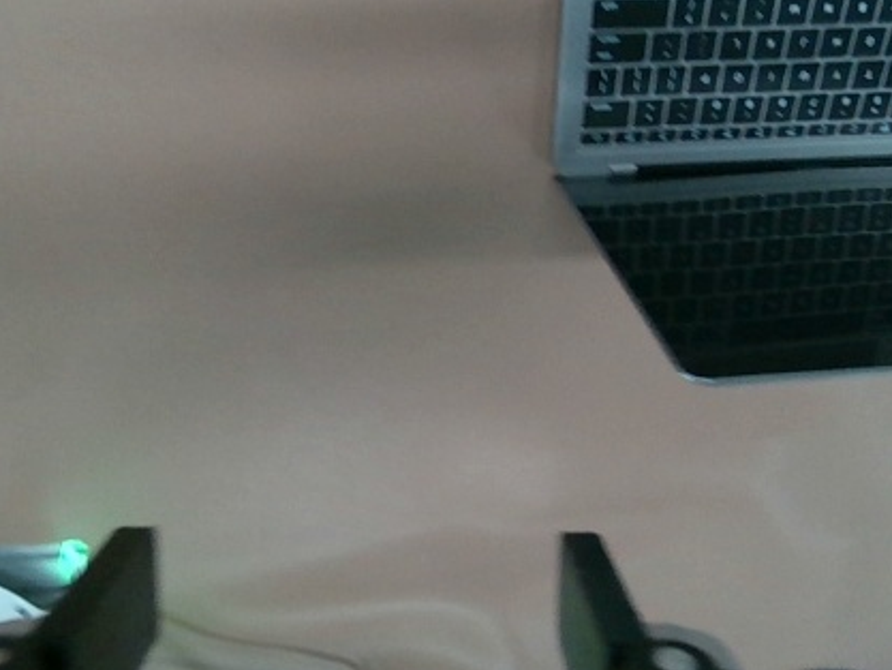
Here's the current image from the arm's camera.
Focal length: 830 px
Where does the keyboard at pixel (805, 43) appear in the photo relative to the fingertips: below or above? above
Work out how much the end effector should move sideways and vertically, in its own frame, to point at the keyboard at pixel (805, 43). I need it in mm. 222 mm to the right, 145 mm up
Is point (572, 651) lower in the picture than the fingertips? yes
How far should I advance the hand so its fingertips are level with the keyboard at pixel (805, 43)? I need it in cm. 29 cm
